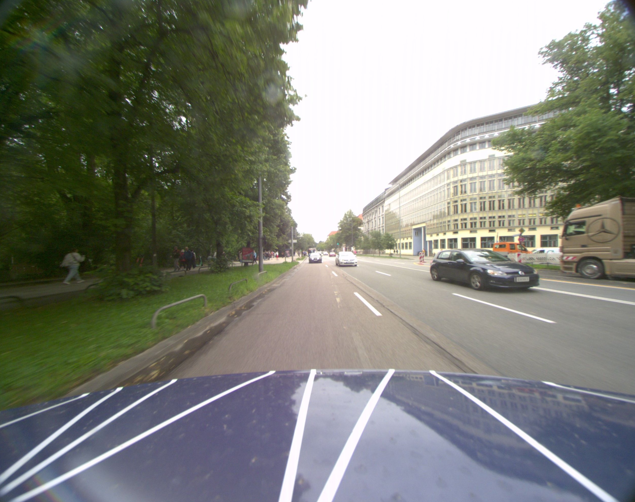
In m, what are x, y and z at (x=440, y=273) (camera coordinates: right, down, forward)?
(5.33, 0.99, 10.16)

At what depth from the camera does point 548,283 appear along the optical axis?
11.1 m

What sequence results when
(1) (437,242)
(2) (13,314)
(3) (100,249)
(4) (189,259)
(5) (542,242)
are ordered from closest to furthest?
(2) (13,314) < (3) (100,249) < (4) (189,259) < (5) (542,242) < (1) (437,242)

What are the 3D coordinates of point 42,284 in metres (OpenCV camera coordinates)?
(-11.88, 1.45, 9.79)

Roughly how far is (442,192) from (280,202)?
4012cm

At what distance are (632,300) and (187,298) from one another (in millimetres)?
13596

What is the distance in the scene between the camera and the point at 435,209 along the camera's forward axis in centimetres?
4826

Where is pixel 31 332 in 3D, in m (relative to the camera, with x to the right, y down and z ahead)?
(-5.53, 1.58, 4.38)

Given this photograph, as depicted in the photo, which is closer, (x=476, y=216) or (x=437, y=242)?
(x=476, y=216)

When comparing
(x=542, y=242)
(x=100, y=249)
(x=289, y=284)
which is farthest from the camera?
(x=542, y=242)

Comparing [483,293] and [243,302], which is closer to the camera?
[243,302]

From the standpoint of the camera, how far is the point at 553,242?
35971 mm

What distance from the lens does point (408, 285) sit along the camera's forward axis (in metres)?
10.6

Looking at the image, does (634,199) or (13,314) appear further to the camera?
(634,199)

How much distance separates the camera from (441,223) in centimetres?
4676

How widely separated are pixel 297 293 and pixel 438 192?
47.3 metres

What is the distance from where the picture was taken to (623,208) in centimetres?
1098

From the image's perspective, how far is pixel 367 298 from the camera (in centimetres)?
815

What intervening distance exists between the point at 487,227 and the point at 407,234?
78.8 feet

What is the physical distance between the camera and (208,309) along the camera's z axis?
6.22 meters

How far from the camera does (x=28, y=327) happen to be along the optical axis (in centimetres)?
463

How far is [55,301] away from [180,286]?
11.7 ft

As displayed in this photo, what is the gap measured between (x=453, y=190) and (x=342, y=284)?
4124 cm
